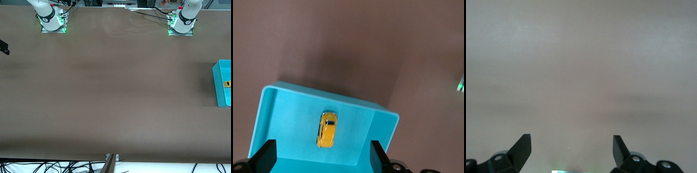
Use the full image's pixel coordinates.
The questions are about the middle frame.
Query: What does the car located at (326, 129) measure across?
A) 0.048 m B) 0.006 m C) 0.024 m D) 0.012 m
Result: A) 0.048 m
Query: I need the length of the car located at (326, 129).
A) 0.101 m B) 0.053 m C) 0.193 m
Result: A) 0.101 m
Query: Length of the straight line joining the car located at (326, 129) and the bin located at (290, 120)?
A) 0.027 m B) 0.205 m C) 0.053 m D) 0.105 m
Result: D) 0.105 m
